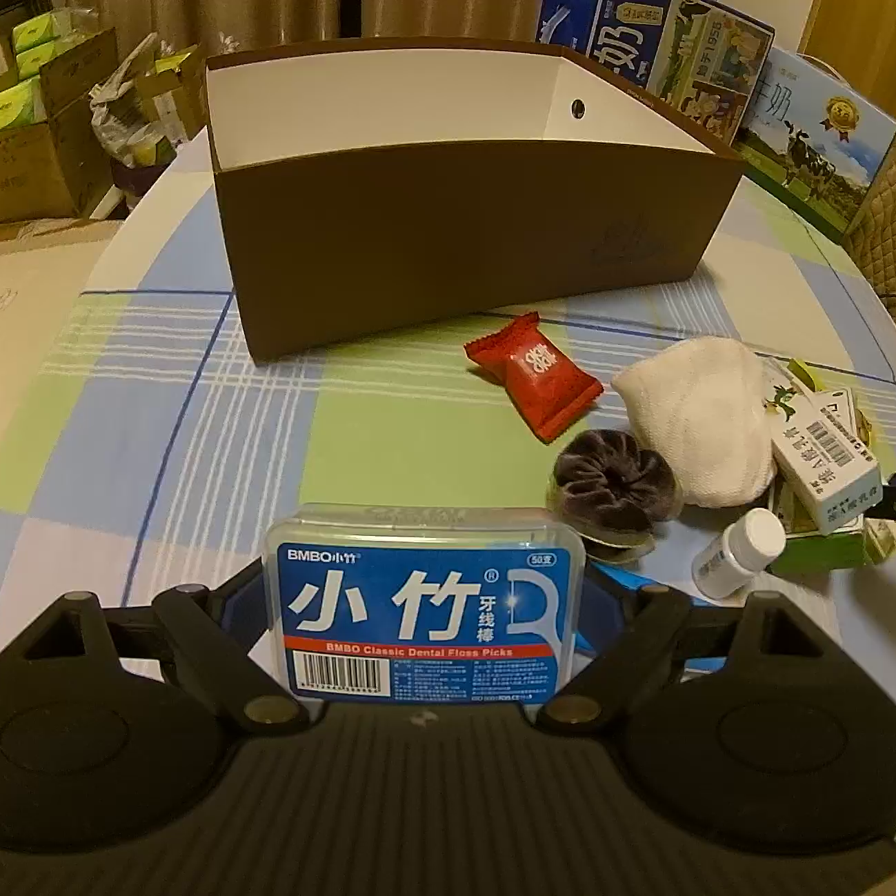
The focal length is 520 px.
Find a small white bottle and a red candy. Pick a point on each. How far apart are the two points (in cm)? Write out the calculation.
Small white bottle: pixel (752, 542), depth ≈ 18.4 cm
Red candy: pixel (545, 383), depth ≈ 26.4 cm
Offset across the image ≈ 10.6 cm
Depth offset = 26.4 - 18.4 = 8.0 cm
Distance = √(offset across the image² + depth offset²) = √(10.6² + 8.0²) = 13.3 cm
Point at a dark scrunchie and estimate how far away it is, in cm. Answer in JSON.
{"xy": [617, 486], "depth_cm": 21.6}
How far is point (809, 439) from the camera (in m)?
0.207
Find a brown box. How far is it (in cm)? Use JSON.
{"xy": [392, 184], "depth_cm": 21.4}
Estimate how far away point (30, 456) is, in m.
0.226
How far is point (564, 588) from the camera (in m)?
0.118
